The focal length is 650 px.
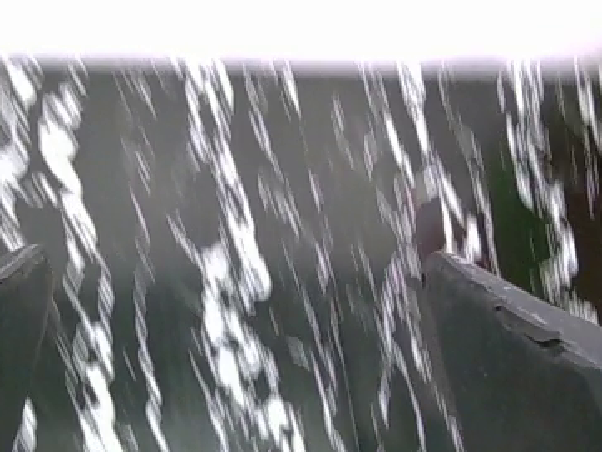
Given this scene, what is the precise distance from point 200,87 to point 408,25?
195 millimetres

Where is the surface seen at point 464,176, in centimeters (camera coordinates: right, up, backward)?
(16.0, 4.9, -65.3)

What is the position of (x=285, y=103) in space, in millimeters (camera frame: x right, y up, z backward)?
(-16, 116, -610)

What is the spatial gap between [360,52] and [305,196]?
0.149 metres

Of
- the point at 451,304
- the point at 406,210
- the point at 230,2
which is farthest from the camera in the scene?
the point at 406,210

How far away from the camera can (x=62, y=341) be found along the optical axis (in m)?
0.475

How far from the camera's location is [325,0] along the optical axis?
51.9cm

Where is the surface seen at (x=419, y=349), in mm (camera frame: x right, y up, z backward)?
(101, -105, -573)

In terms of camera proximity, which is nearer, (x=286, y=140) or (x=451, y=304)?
(x=451, y=304)

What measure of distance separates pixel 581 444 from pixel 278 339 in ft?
1.491

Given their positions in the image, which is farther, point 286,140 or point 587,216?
point 587,216

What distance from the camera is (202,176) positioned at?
556 millimetres

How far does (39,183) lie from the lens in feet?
1.660

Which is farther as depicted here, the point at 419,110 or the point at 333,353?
the point at 419,110

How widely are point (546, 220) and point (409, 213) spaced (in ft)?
0.501

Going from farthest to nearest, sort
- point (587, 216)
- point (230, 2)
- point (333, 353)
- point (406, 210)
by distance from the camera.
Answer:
point (587, 216)
point (406, 210)
point (333, 353)
point (230, 2)

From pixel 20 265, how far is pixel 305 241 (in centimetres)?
44.7

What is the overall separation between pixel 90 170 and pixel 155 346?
6.08 inches

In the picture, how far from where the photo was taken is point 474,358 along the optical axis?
123 millimetres

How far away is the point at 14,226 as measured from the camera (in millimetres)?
488

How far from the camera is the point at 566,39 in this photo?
652 millimetres

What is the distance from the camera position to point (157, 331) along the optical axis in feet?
1.645

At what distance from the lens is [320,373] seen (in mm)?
536
